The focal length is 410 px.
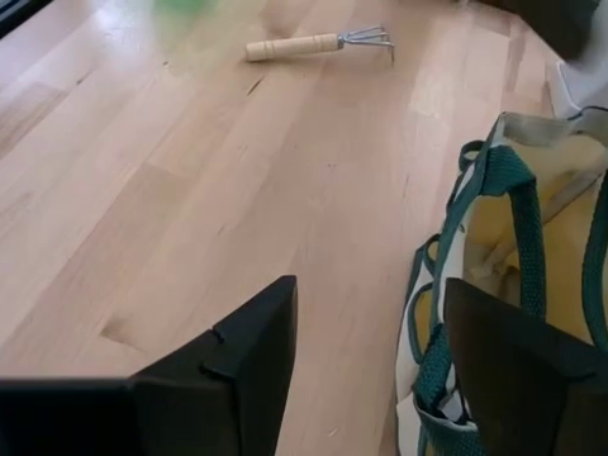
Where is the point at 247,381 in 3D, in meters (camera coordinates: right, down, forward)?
(-0.009, 0.024, 0.065)

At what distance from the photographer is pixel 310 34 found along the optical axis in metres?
0.447

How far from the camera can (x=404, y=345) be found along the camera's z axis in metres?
0.274

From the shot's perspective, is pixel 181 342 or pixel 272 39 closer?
pixel 181 342

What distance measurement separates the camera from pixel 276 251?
308mm

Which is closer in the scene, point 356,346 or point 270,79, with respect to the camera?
point 356,346

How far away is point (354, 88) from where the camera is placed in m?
0.410

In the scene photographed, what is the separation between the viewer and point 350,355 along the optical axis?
10.74 inches

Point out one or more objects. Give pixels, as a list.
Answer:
- bag (566,255)

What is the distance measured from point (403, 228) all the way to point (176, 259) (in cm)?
17.4

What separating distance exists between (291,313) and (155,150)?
290 mm

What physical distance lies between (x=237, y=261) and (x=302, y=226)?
5.7 centimetres

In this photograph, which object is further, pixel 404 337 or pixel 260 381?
pixel 404 337

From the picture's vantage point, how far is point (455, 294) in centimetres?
9.4

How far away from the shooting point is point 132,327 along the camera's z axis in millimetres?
271

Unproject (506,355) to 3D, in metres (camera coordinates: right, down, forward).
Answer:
(0.037, 0.023, 0.072)

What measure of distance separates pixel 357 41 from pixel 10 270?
368mm

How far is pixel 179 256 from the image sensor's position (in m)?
0.299
